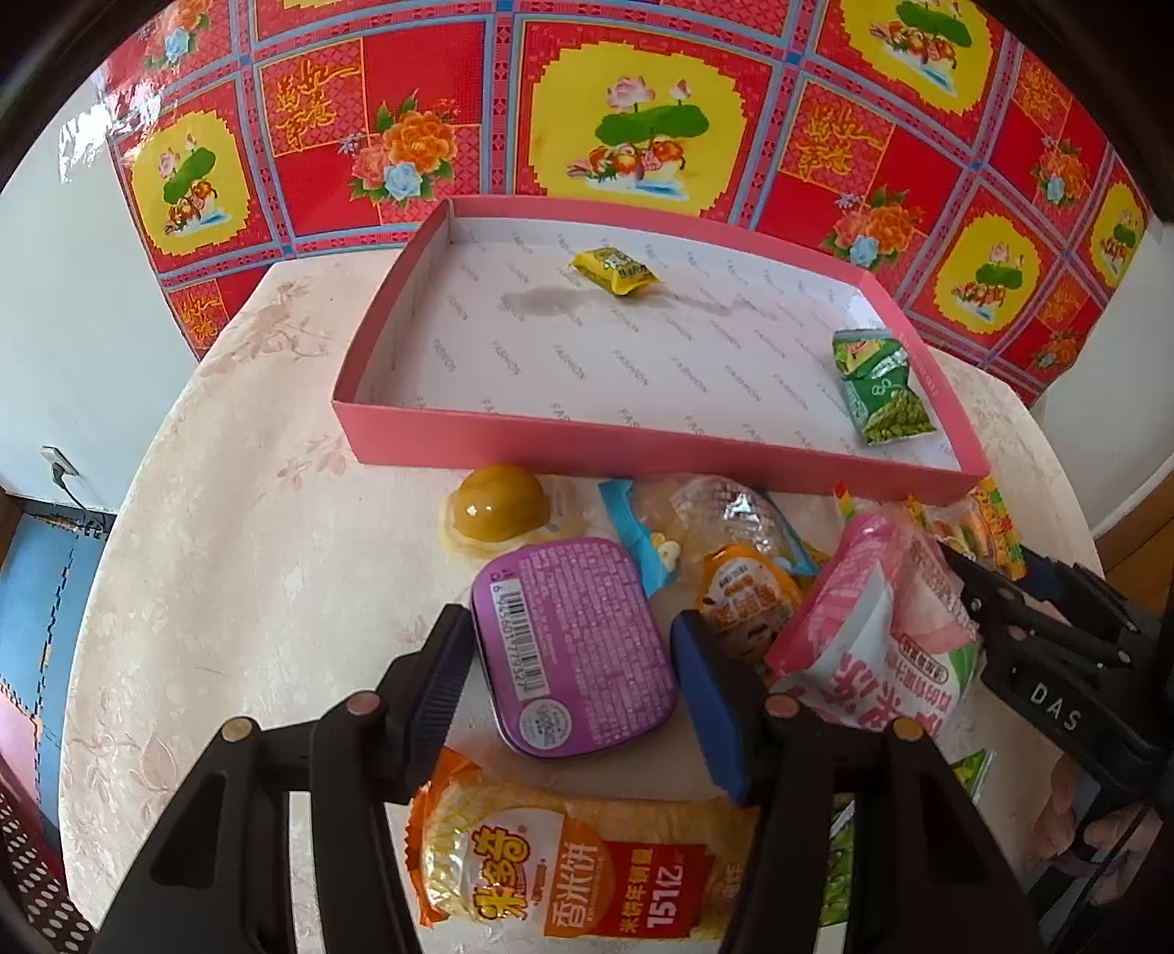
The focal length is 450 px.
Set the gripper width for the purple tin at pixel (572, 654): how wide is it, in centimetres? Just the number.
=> 4.7
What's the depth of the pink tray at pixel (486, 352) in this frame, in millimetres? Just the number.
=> 191
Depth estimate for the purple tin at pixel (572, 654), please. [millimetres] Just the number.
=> 113
